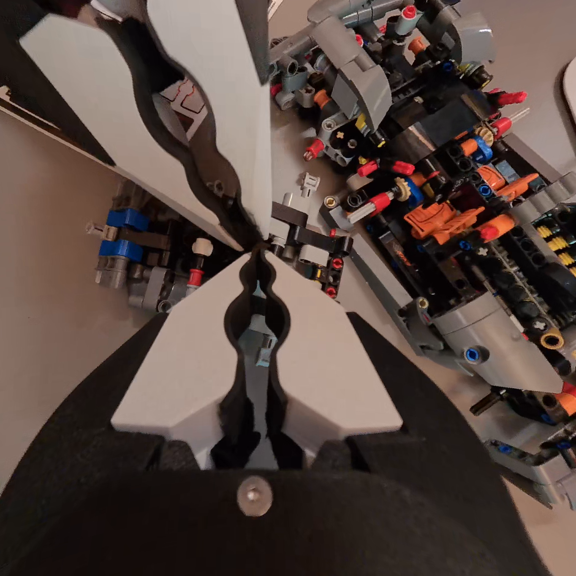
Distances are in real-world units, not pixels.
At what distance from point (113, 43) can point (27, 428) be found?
181 mm

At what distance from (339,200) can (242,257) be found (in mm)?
80

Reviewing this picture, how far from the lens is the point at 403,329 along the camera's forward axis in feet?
0.571

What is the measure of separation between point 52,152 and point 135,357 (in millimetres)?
174

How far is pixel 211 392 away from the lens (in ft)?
0.227

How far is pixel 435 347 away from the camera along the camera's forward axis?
0.507 feet

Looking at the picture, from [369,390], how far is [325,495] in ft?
0.092

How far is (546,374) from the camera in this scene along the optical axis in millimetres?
133

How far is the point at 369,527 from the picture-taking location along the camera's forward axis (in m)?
0.048

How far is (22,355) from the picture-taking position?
154 mm

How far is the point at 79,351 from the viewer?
158 mm

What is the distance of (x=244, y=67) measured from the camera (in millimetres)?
96

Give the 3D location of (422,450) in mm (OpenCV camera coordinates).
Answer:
(26, 32, 63)

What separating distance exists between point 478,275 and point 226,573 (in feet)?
0.518

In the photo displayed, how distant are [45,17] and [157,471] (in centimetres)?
12.3

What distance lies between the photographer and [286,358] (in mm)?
80

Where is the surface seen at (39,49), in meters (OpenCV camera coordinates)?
(-0.075, -0.072, 0.085)

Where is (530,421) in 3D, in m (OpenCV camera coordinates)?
(0.127, 0.071, 0.177)
